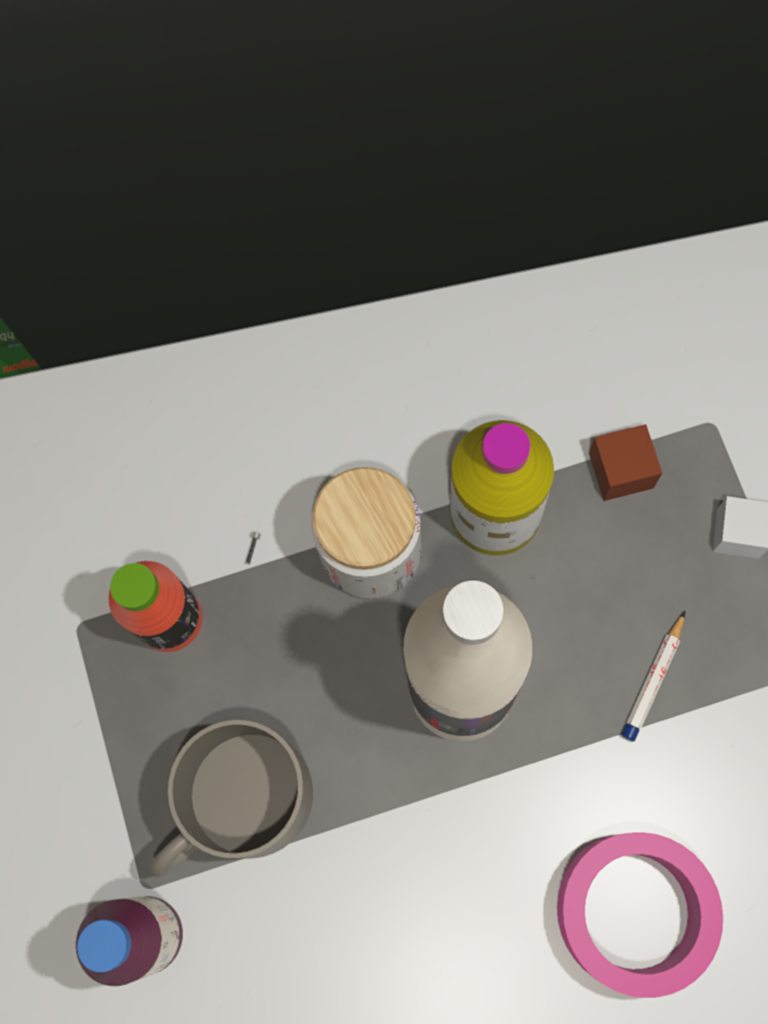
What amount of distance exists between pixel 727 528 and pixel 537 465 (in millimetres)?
173

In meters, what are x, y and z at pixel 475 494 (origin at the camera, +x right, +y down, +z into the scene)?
(0.061, -0.012, 0.850)

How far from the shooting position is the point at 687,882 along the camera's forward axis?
0.859 meters

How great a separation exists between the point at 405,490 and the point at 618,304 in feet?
0.876

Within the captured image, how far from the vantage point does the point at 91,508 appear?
0.984 m

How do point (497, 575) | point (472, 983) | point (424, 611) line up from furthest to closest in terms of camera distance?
1. point (497, 575)
2. point (472, 983)
3. point (424, 611)

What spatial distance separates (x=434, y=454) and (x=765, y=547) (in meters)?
0.254

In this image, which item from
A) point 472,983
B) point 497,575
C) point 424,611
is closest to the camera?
point 424,611

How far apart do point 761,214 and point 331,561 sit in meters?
0.881

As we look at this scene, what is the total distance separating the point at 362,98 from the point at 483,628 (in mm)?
640

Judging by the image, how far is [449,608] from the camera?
25.40 inches

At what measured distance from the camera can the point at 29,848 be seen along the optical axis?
91.8 centimetres

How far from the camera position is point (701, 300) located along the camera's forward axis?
3.312 ft

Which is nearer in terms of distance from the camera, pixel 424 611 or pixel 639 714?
pixel 424 611

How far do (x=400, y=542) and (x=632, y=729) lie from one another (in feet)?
0.720

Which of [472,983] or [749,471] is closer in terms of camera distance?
[472,983]

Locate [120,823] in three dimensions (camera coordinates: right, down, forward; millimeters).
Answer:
(-190, 224, 920)

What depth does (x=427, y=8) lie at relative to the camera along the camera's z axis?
1.020 metres

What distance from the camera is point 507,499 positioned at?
844 mm

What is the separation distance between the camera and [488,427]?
2.822 ft

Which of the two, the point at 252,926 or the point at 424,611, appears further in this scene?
the point at 252,926

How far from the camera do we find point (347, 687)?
0.938m

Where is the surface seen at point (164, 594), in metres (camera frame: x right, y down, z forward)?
(-0.148, 0.056, 0.861)
